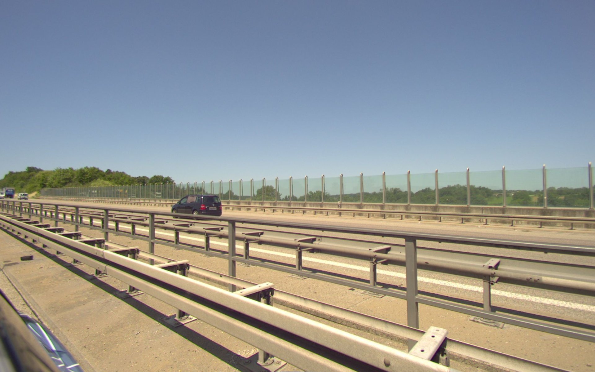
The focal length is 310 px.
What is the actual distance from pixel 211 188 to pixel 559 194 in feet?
113

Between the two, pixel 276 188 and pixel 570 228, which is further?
pixel 276 188

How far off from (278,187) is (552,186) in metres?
22.2

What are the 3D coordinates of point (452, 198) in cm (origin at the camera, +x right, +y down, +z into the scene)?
(1104, 93, 2137)

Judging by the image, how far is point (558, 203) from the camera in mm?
17625

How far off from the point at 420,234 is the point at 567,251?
501 cm

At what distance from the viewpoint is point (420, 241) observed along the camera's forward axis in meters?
10.8

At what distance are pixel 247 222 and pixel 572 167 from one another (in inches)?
736

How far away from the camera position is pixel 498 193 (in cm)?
1957

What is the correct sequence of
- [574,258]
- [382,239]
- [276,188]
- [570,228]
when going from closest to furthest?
[574,258] → [382,239] → [570,228] → [276,188]

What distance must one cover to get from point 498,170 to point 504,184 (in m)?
0.95

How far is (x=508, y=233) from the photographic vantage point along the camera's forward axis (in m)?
14.3

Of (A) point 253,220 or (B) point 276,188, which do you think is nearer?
(A) point 253,220

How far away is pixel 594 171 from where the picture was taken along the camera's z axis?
16680 mm

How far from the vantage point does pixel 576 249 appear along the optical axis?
9.31 metres

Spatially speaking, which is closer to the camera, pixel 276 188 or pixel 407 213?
pixel 407 213

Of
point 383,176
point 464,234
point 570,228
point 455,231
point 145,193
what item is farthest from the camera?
point 145,193

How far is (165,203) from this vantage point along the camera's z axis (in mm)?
48442

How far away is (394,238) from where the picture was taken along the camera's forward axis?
38.2 feet

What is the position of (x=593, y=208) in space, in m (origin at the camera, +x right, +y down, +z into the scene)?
(16.15, 1.25, 16.58)

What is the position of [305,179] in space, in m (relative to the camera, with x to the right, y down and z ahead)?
(1.23, -0.46, 29.89)

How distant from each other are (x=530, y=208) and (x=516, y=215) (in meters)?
1.42

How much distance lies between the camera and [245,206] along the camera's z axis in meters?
18.4
